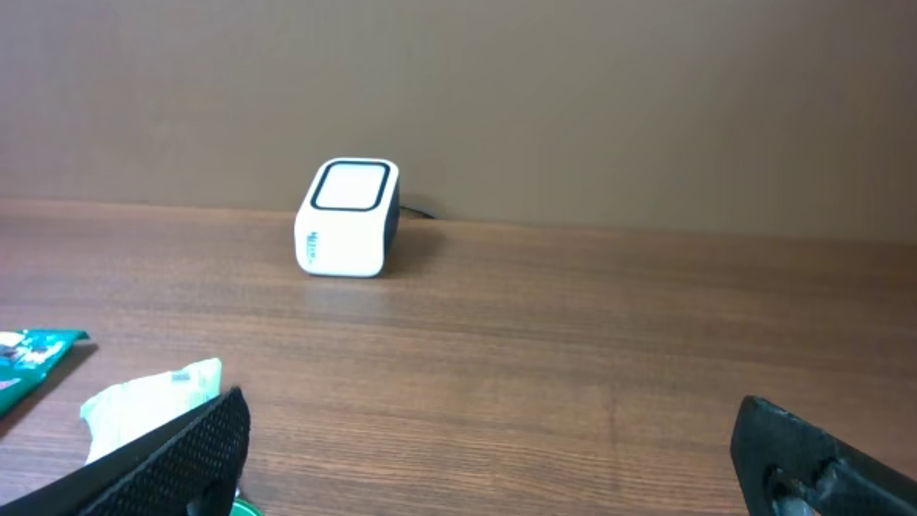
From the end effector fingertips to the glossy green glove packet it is 43.9 centimeters.
